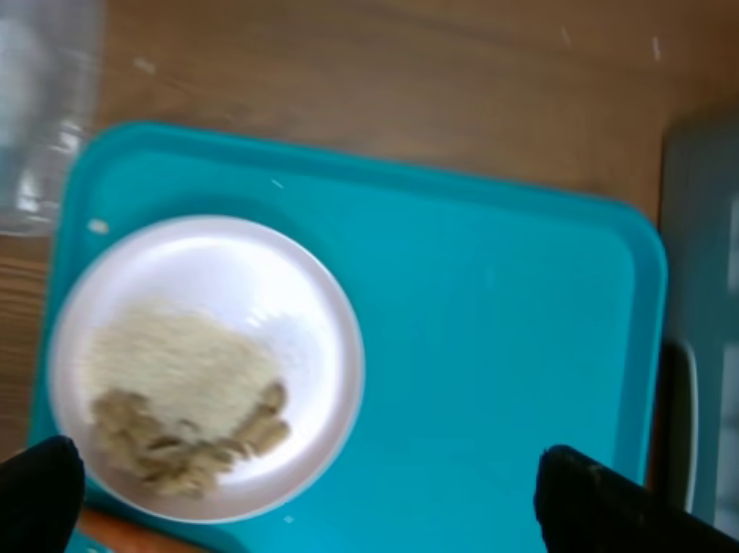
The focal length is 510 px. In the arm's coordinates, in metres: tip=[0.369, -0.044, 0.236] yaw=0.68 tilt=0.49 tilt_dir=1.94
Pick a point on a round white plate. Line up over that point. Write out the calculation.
Round white plate: at (217, 266)
Spot straight below the gripper: (249, 340)
Error right in the picture ≈ -0.021 m
Error up in the picture ≈ 0.048 m
Picture right, in the arm's axes = (cos(yaw), sin(yaw)) = (cos(0.68), sin(0.68)) = (0.778, 0.629)
Picture up, in the arm's axes = (-sin(yaw), cos(yaw)) = (-0.629, 0.778)
Move = error right · picture right + error up · picture up = -0.021 · (0.778, 0.629) + 0.048 · (-0.629, 0.778) = (-0.047, 0.024) m
New position = tip + move = (0.369, -0.044) + (-0.047, 0.024) = (0.322, -0.020) m
Distance to move = √((-0.047)² + 0.024²) = 0.053 m
Lined up before moving (within 0.02 m)? 0.053 ≥ 0.02, so no
